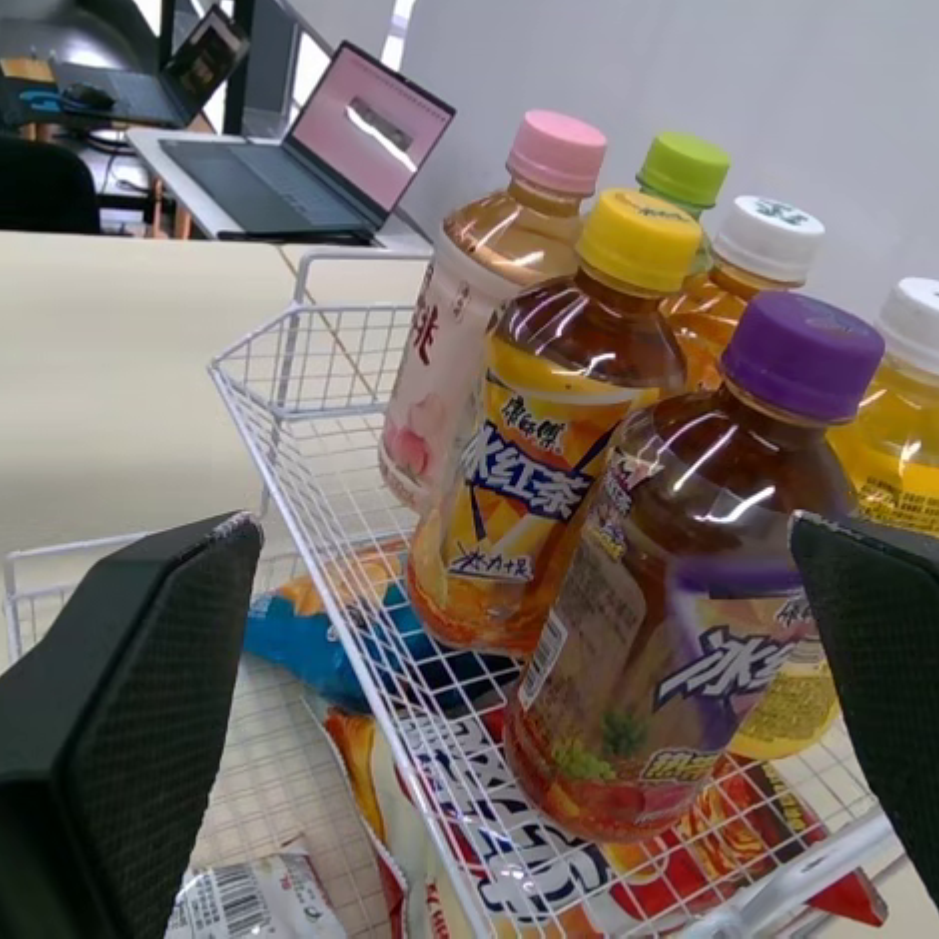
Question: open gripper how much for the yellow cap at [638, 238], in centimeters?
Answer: The yellow cap at [638, 238] is roughly 2.8 centimetres across.

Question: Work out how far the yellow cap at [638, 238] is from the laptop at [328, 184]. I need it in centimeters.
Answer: The segment joining the yellow cap at [638, 238] and the laptop at [328, 184] has a length of 110.5 centimetres.

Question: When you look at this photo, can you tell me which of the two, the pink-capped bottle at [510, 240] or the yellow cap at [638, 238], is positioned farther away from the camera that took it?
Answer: Comparing the yellow cap at [638, 238] and the pink-capped bottle at [510, 240], the more distant object is the pink-capped bottle.

